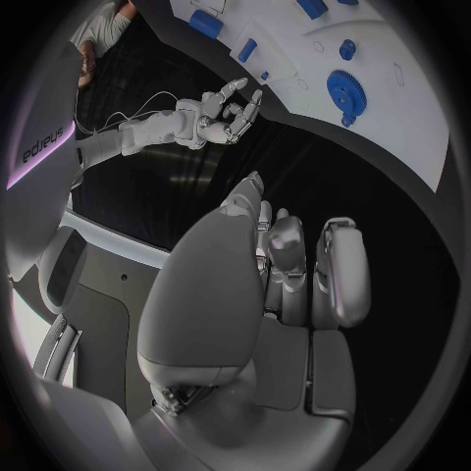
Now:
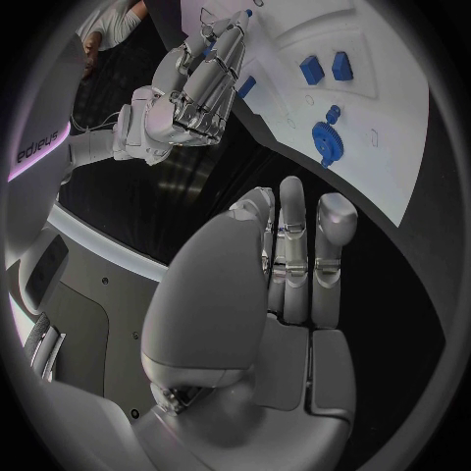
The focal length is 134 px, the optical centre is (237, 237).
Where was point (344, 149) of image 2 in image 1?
[367, 98]
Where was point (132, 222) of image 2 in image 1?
[147, 220]
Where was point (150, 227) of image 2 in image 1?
[165, 222]
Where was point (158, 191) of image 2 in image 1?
[170, 185]
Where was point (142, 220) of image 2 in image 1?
[157, 216]
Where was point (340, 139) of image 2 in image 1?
[361, 87]
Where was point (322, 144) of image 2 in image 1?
[341, 95]
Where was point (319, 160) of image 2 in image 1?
[338, 120]
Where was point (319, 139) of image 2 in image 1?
[336, 90]
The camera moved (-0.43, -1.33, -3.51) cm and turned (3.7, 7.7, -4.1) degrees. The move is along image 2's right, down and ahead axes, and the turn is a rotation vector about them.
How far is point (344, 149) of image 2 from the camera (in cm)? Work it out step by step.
Same point in image 1: (367, 98)
Lens distortion: too large to triangulate
Estimated depth ≈ 14.5 cm
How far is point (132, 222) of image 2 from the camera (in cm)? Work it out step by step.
Same point in image 1: (147, 220)
Lens distortion: too large to triangulate
Estimated depth ≈ 87.0 cm
